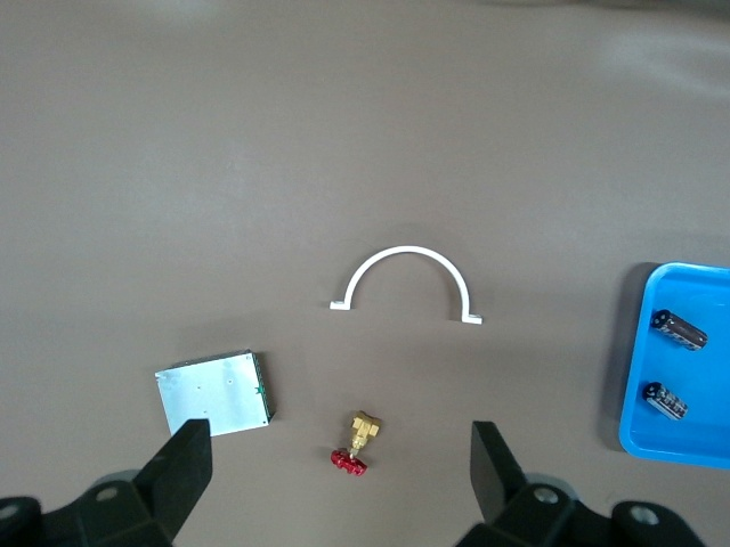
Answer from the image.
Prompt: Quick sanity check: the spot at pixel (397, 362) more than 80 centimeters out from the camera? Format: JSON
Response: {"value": false}

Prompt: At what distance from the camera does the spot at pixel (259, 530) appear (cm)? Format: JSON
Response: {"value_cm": 62.3}

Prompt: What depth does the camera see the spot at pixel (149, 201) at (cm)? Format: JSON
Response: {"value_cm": 58.7}

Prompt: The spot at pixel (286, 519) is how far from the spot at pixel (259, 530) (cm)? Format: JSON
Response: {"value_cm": 4.3}

